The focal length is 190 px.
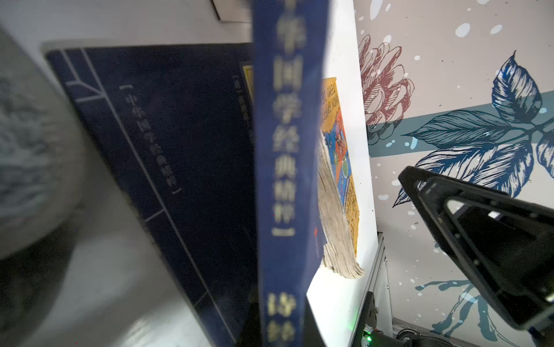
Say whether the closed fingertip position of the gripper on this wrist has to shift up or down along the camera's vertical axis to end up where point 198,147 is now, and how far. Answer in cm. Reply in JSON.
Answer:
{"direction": "up", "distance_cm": 6.3}

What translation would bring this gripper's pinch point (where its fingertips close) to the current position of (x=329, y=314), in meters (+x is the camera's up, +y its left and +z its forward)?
(-0.129, -0.072, 0.163)

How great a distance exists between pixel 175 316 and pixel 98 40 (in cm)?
12.7

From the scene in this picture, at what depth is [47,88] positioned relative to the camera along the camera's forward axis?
6.9 cm

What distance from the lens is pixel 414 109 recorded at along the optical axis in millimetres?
488

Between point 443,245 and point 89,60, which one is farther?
point 443,245

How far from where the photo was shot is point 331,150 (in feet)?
0.76

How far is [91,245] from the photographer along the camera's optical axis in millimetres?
79

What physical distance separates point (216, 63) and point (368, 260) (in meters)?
0.47

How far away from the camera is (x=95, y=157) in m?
0.08

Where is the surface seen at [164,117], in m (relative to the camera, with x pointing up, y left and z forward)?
(0.025, 0.056, 0.097)

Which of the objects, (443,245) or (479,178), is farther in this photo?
(479,178)

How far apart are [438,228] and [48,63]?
0.21 metres

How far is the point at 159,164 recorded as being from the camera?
96mm

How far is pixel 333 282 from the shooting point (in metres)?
0.27

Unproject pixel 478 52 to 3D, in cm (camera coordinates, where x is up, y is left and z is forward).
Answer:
(23.3, -42.7, 40.7)

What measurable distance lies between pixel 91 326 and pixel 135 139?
0.07 meters

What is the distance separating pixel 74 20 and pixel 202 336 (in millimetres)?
155

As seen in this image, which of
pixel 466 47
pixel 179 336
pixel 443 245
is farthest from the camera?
pixel 466 47

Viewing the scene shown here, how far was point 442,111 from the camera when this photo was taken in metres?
0.46

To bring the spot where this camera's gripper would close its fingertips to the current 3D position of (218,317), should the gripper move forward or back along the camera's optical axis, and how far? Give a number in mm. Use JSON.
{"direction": "forward", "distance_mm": 25}

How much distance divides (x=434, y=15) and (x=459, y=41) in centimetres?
7.7

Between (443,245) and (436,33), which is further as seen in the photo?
(436,33)

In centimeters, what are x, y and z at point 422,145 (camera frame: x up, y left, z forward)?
(6.1, -37.3, 49.3)

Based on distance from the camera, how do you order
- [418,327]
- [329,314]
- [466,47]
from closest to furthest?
[329,314]
[466,47]
[418,327]

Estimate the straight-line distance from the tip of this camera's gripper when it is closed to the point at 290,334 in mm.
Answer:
35

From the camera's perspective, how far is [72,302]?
2.94 inches
